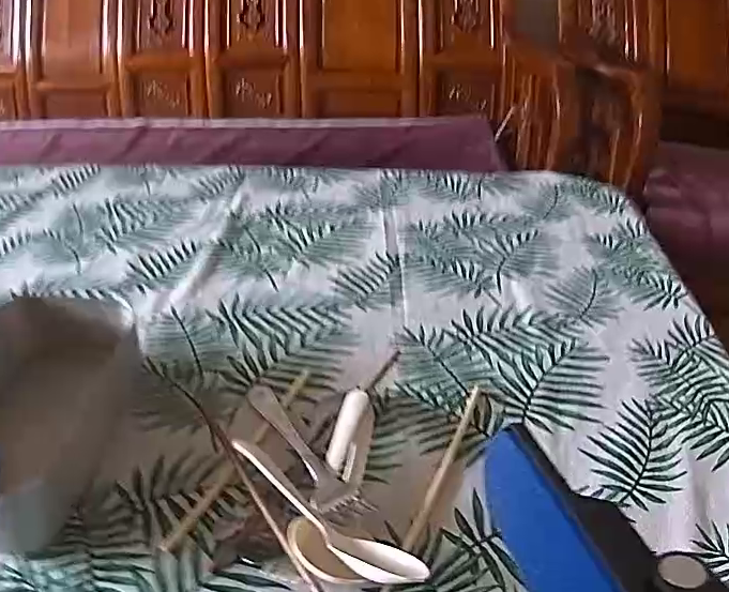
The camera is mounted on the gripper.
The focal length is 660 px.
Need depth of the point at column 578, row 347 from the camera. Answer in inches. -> I'd say 21.2 in.
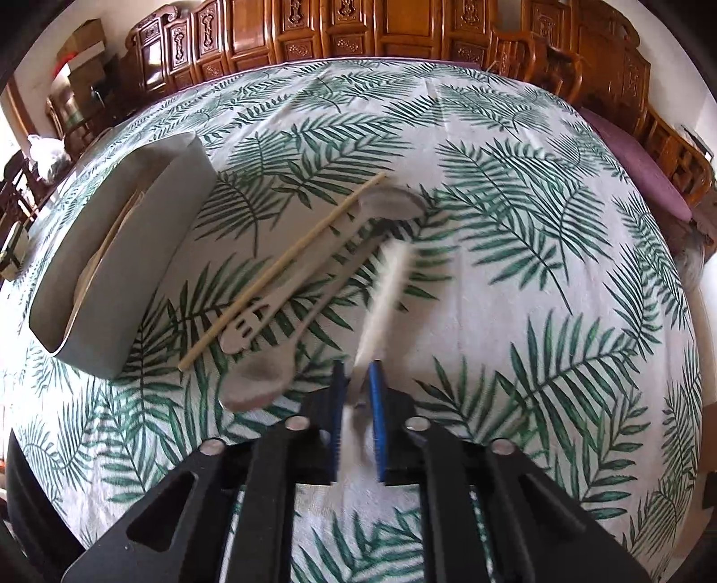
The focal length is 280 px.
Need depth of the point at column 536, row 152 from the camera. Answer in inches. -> I'd say 8.5 in.
